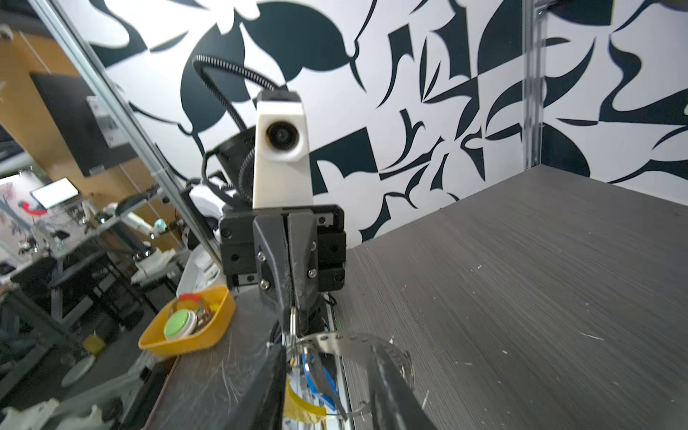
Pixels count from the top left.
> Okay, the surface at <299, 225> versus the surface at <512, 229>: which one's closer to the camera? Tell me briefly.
the surface at <299, 225>
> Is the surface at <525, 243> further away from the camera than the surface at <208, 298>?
no
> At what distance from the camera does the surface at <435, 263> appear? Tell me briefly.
56.9 centimetres from the camera.
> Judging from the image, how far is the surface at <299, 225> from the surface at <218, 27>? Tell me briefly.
About 59.9 centimetres.
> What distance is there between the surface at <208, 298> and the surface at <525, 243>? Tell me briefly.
83.3 centimetres
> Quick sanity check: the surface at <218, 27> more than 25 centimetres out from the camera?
yes
